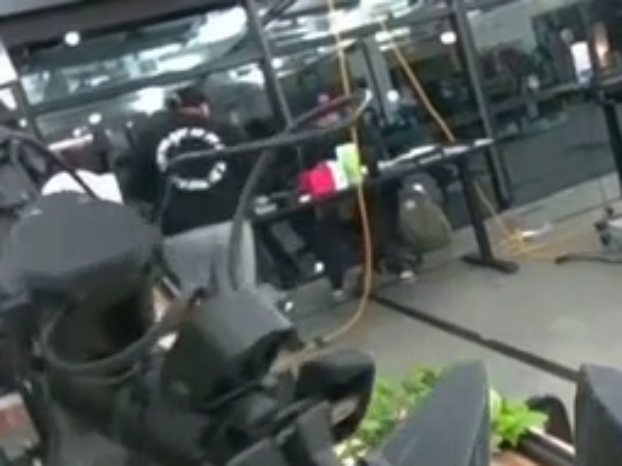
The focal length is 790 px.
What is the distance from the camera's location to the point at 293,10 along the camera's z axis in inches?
195.60

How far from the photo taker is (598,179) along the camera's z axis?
5239mm

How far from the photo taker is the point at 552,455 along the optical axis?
71.1cm

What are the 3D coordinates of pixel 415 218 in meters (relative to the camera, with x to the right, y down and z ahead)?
(0.654, -0.091, 4.864)

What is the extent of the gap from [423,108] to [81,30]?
1.998 m

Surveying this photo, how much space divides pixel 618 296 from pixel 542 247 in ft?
3.917

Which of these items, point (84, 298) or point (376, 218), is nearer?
point (84, 298)

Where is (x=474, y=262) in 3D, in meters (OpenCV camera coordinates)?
(1.042, 0.184, 4.959)

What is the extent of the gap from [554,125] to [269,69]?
1882mm

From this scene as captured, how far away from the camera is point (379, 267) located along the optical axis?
504.8 centimetres

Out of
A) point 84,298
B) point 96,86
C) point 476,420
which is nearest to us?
point 476,420

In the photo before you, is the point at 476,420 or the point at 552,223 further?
the point at 552,223

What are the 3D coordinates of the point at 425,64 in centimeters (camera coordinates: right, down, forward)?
(74.7, -108.0, 509.9)

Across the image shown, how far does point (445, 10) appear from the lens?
16.829 feet

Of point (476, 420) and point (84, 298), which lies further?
point (84, 298)

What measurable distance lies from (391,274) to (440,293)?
1.920 feet

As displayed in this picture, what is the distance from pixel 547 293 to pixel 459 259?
1.173m

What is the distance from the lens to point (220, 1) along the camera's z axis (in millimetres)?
4896

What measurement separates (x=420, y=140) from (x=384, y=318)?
4.054ft

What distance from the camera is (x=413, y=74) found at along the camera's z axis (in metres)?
5.065

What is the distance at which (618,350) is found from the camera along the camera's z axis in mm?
2986

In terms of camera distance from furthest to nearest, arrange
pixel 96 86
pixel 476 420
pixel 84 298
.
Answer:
pixel 96 86
pixel 84 298
pixel 476 420

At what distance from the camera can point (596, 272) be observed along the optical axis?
403.5 centimetres
